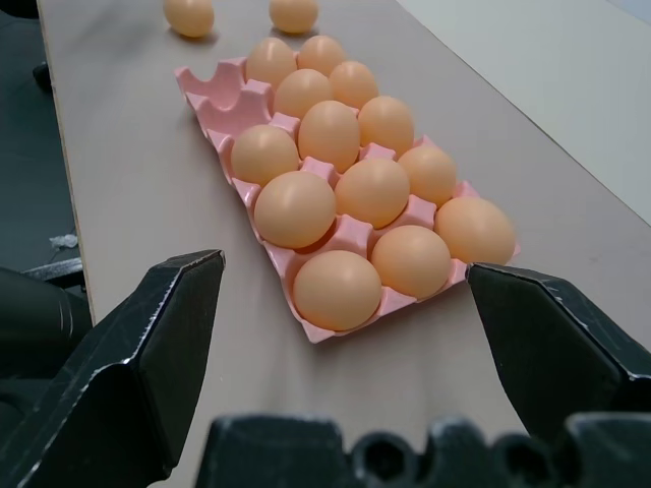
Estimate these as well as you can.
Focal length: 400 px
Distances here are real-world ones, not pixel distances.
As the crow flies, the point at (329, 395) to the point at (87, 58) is 33.8 cm.
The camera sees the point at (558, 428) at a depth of 6.9 cm.
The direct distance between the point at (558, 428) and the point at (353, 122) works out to 20.9 cm.
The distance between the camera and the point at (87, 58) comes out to 33.9 cm.
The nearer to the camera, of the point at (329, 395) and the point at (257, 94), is the point at (329, 395).
